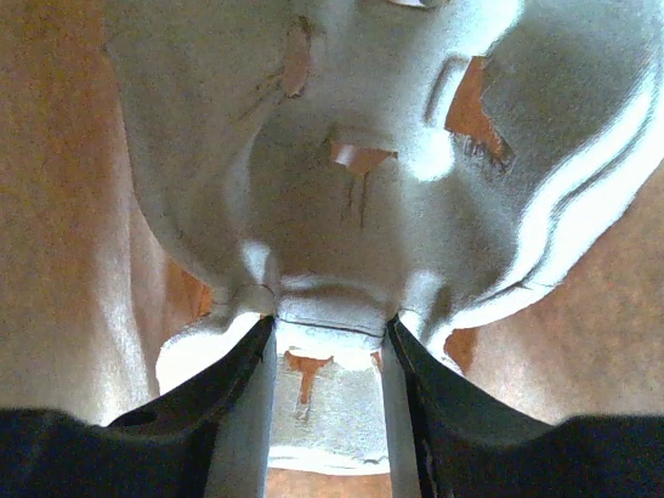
What distance is pixel (232, 0) from the camera at (centimeters)? No need to be exact. Reply in plain English. Answer: I'd estimate 9 centimetres.
What's the range from the camera to pixel (264, 57) (centimeters)? No need to be exact. Reply in plain English. Answer: That's 10 centimetres.
Camera-to-pixel (123, 61) range (centimeters)? No need to be exact. Reply in plain English. Answer: Pixel (123, 61) sits about 9 centimetres away.
What distance separates pixel (193, 419) from the camera (centimeters)? No need to be exact. Reply in plain English. Answer: Looks like 7 centimetres.
Estimate the distance from the camera to pixel (240, 187). Measure in centimeters. No need to be exact. Reply in plain English. Answer: The camera is 12 centimetres from pixel (240, 187).
Depth estimate for pixel (518, 56), please. Measure in centimeters. No need to be exact. Reply in plain English. Answer: 10 centimetres or so.
Judging from the image, how far is pixel (518, 56) from pixel (264, 57) (centimeters)? No need to be exact. Reply in plain English. Answer: They're about 5 centimetres apart.
